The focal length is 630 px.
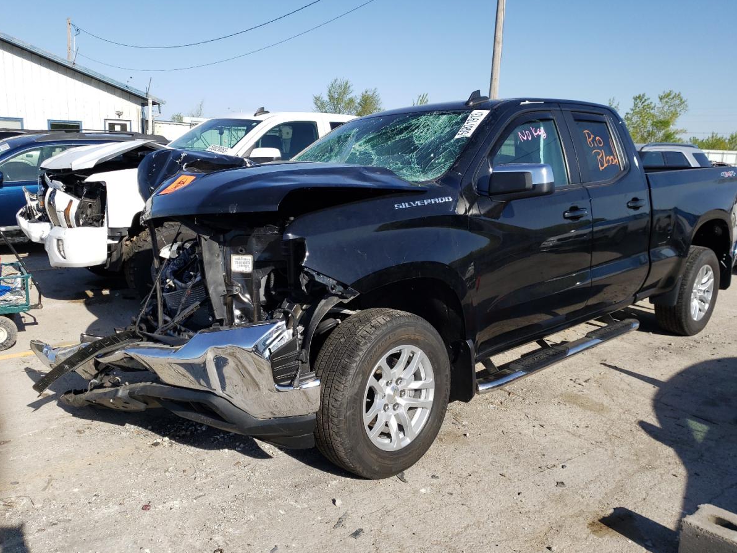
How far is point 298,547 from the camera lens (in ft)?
9.10

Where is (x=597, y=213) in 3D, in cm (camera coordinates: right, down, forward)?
(159, -44, 441)

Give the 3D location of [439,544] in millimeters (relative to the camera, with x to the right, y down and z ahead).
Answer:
(314, 1186, 2815)

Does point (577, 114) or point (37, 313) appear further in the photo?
point (37, 313)

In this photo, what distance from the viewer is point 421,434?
11.1 ft

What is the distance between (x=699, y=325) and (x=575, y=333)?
1207mm

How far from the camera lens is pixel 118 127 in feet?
78.1

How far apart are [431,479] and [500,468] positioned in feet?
1.33

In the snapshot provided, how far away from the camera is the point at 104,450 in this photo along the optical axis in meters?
3.60

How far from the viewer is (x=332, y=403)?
2981 millimetres

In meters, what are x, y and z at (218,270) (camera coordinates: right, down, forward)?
(-0.76, -0.03, 3.21)

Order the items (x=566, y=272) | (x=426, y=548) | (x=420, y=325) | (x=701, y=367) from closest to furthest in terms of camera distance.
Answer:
(x=426, y=548)
(x=420, y=325)
(x=566, y=272)
(x=701, y=367)

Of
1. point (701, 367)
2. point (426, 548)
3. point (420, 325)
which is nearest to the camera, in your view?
point (426, 548)

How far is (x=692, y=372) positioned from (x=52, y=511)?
15.2ft

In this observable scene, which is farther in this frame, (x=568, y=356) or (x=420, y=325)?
(x=568, y=356)

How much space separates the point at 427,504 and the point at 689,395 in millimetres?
2534

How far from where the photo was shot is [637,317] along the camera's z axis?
6.72m

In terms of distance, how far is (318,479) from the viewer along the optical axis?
3.36m

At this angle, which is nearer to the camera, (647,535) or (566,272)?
(647,535)

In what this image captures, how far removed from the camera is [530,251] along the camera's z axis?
12.8 feet

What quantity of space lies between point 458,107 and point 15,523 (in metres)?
3.44

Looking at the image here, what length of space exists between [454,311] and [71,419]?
2508 mm

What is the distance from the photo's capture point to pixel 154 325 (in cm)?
387
